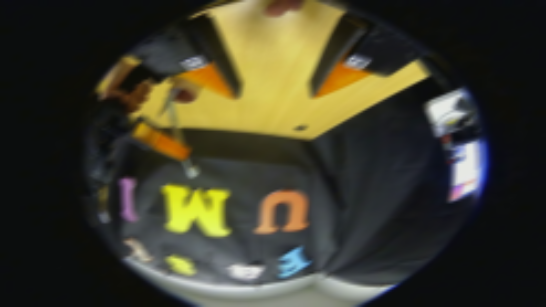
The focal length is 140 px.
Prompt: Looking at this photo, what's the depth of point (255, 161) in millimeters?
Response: about 678 millimeters

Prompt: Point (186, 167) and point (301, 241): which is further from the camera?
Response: point (301, 241)

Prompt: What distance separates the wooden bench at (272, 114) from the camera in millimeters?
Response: about 509 millimeters

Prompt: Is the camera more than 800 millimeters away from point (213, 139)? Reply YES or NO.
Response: NO

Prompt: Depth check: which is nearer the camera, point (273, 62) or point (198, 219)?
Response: point (273, 62)

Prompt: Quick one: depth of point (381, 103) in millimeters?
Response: about 554 millimeters

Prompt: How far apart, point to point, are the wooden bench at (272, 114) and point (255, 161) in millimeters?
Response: about 290 millimeters

